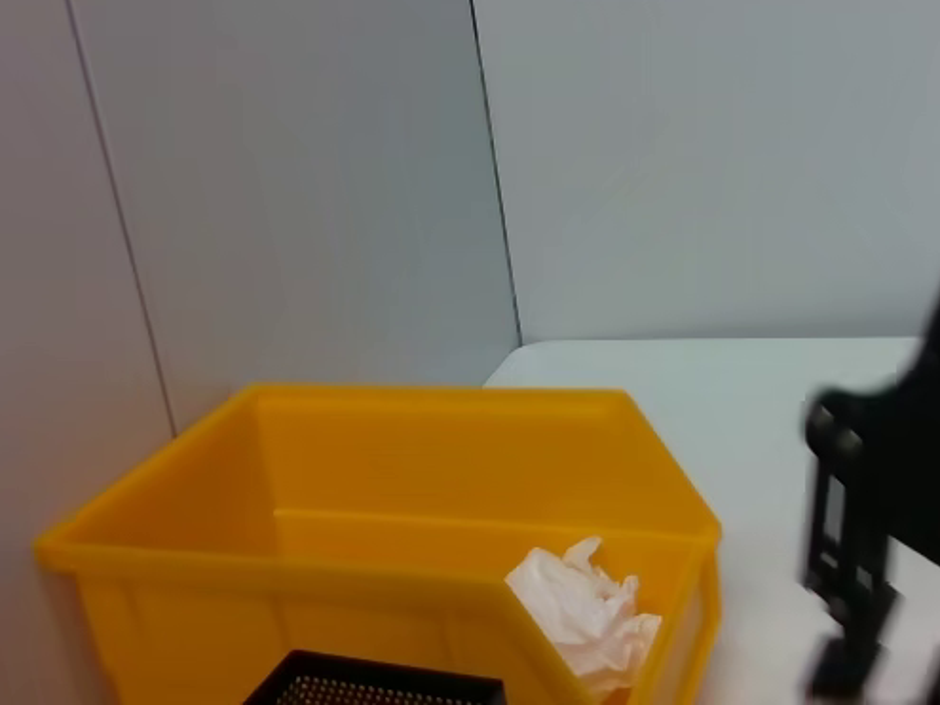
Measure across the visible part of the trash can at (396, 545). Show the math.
Real span ≈ 25.4 cm
Edge pixels: (37, 545), (718, 545)
Span in the image = 718 − 37 = 681 px
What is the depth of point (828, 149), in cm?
80.0
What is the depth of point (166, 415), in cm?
48.8
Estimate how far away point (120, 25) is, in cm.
46.9
